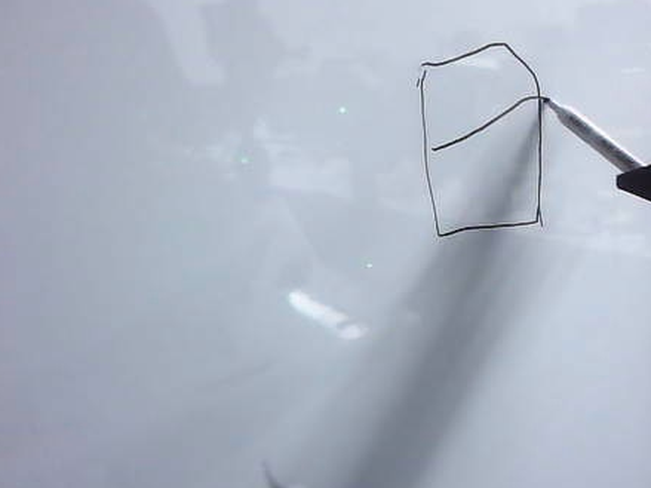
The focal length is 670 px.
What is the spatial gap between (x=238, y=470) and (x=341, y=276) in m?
0.16

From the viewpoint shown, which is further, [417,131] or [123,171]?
[417,131]

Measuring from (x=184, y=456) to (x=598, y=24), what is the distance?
48.8cm

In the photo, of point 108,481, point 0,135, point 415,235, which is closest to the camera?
point 0,135

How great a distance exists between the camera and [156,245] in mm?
446

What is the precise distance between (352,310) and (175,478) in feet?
0.57

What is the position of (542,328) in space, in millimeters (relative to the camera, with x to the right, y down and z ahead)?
(204, 80, 619)

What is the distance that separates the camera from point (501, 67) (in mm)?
540

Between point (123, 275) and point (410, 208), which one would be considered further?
point (410, 208)

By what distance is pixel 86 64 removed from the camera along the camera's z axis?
0.41m

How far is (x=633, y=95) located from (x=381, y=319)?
323mm

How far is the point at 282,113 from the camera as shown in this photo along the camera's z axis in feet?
1.53

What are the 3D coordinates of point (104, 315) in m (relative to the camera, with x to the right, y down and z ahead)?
(-0.139, 0.045, 0.441)

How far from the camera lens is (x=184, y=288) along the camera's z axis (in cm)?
46.0

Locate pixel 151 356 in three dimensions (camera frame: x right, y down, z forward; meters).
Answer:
(-0.115, 0.075, 0.460)

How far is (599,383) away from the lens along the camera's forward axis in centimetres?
67.2

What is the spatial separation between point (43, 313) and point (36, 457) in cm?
9.4

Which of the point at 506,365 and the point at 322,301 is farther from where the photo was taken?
the point at 506,365

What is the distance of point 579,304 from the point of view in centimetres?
63.6

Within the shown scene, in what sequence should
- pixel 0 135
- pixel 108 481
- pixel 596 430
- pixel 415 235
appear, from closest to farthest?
pixel 0 135
pixel 108 481
pixel 415 235
pixel 596 430

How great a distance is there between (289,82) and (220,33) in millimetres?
55

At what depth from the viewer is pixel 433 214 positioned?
1.768ft

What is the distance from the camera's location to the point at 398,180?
51.7 cm
